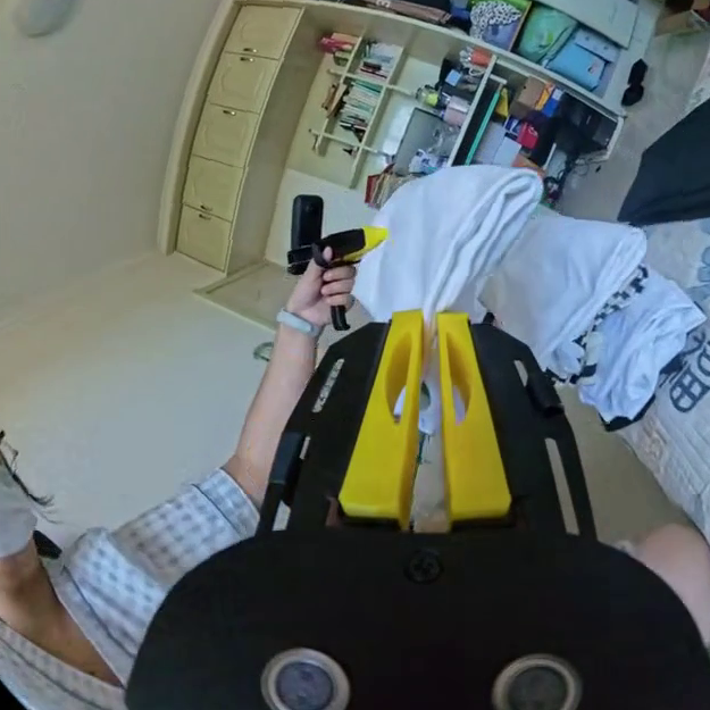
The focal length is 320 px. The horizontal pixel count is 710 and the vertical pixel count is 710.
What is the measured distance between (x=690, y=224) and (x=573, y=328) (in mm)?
281

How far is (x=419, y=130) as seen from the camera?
6.767 feet

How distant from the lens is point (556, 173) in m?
1.847

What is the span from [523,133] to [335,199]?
5.570 feet

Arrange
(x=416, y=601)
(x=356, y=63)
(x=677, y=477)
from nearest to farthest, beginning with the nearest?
1. (x=416, y=601)
2. (x=677, y=477)
3. (x=356, y=63)

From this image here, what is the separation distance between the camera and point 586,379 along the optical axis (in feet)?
1.082

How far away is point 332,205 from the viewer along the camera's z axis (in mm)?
2732

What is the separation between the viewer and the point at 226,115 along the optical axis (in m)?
2.069

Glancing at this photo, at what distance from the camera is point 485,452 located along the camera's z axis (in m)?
0.068

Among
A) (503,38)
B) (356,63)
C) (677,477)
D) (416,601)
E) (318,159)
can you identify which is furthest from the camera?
(318,159)

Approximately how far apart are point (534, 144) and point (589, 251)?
2.234 m

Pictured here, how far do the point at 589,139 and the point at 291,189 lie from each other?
252.2 cm

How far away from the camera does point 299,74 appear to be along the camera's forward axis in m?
2.018

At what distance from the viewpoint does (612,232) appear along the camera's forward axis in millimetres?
260

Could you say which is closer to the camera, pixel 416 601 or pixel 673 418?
pixel 416 601

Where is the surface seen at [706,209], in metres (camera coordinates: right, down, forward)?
(0.454, -0.187, 0.218)

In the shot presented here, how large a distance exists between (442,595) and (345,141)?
9.839 feet

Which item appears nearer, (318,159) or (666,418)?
(666,418)

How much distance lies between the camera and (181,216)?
266.4cm

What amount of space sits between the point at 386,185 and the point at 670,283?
6.881ft

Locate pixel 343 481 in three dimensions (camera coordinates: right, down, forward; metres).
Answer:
(-0.003, 0.028, 0.070)

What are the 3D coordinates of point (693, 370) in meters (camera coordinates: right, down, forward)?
(0.394, 0.032, 0.237)

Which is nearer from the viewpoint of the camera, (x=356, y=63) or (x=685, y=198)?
(x=685, y=198)
